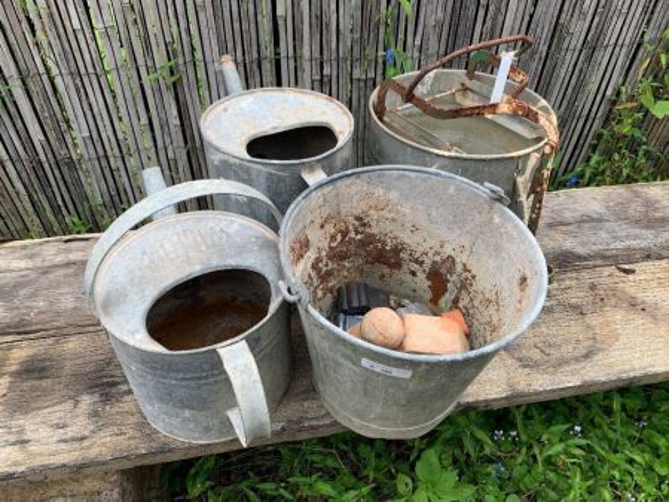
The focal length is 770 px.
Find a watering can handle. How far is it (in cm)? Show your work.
Location: (156, 207)
Edges: (88, 259), (246, 184)
Apparent size = √((246 − 88)² + (259 − 184)²) = 175 px
True size ≈ 20.3 cm
Distance from the camera = focal length × true size ÷ apparent size = 770 × 20.3 ÷ 175 = 89.3 cm
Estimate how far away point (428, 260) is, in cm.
116.0
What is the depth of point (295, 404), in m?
1.092
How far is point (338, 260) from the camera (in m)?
1.173
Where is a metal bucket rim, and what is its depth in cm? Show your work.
Location: (419, 355)
Edges: (283, 222), (538, 314)
Apparent size = √((538 − 283)² + (314 − 222)²) = 271 px
True size ≈ 29.6 cm
Distance from the camera = focal length × true size ÷ apparent size = 770 × 29.6 ÷ 271 = 84.1 cm
